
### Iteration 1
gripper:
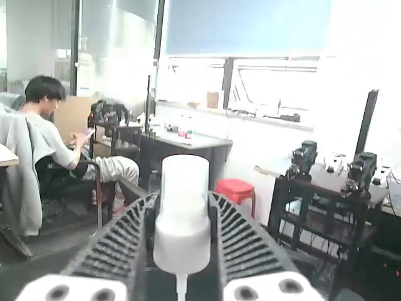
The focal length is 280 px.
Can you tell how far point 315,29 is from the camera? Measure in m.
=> approximately 2.05 m
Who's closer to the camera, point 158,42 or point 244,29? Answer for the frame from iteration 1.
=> point 244,29
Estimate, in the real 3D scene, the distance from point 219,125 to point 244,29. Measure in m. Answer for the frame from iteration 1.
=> approximately 0.85 m

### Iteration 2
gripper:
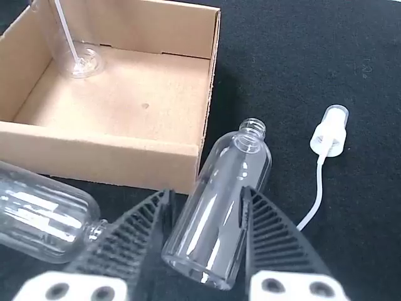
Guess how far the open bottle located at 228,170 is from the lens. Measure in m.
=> approximately 0.17 m
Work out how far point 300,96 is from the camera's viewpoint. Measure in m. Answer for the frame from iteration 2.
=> approximately 0.26 m
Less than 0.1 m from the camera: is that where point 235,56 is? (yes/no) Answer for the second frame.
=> no

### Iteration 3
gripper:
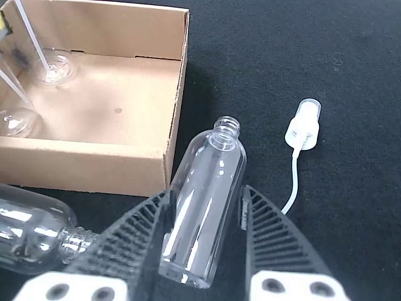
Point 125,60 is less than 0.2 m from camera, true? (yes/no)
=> no

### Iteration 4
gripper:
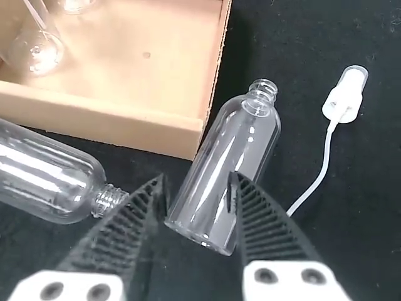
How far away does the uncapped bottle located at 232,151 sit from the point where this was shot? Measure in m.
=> approximately 0.16 m
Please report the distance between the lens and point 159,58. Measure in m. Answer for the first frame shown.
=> approximately 3.10 m
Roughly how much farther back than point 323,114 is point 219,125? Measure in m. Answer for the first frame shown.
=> approximately 0.59 m
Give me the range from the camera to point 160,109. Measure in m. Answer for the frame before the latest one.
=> approximately 0.24 m
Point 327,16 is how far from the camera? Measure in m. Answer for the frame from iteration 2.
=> approximately 0.33 m
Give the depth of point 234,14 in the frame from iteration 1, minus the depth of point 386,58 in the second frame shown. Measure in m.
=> 2.16 m
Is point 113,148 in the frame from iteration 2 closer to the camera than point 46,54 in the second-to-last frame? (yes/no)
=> yes
